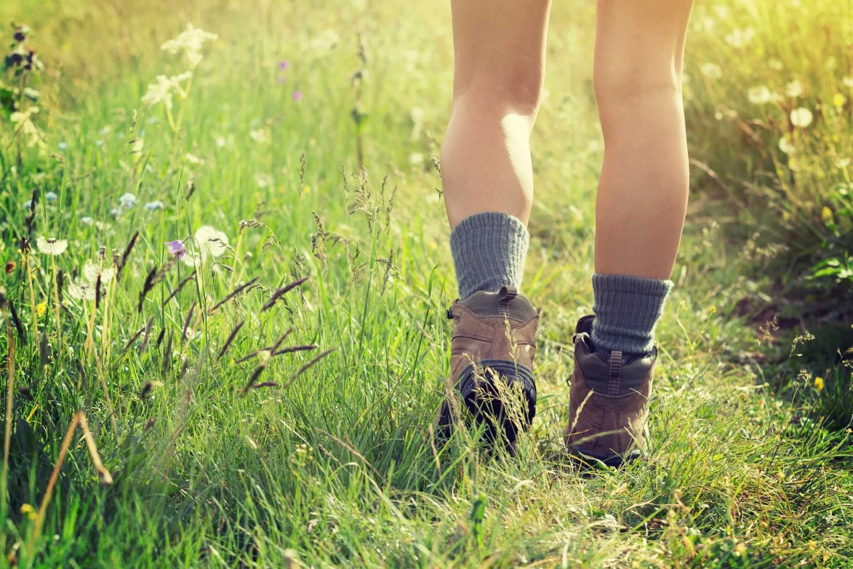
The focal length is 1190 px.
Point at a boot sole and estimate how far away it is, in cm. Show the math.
Position in the image: (491, 401)
Opposite edges: (441, 437), (532, 372)
Size in the image = sqrt((532 - 441)^2 + (437 - 372)^2) = 112 px
Actual size ≈ 11.5 cm
Depth = focal length * actual size / size in the image = 1190 * 11.5 / 112 = 122.2 cm
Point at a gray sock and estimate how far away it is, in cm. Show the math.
Position in the image: (489, 253)
Opposite edges: (466, 298), (507, 215)
Size in the image = sqrt((507 - 466)^2 + (298 - 215)^2) = 93 px
Actual size ≈ 10.0 cm
Depth = focal length * actual size / size in the image = 1190 * 10.0 / 93 = 128.0 cm
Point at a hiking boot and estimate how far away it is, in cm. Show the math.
Position in the image: (492, 365)
Opposite edges: (489, 443), (496, 294)
Size in the image = sqrt((496 - 489)^2 + (443 - 294)^2) = 149 px
Actual size ≈ 15.8 cm
Depth = focal length * actual size / size in the image = 1190 * 15.8 / 149 = 126.2 cm
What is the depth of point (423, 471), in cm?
119.1
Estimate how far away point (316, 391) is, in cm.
124.7
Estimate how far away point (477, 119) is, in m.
1.303
